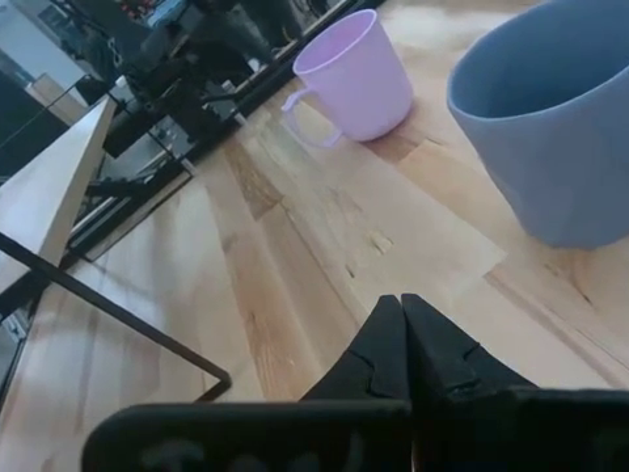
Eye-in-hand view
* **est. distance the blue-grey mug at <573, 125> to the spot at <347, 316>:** 177mm
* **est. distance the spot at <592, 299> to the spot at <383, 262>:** 134mm
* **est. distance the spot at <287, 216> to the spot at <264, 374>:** 162mm
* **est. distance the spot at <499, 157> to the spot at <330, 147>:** 280mm
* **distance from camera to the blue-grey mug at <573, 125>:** 152mm
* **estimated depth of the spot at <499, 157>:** 182mm
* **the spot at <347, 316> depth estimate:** 281mm
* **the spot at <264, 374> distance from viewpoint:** 294mm
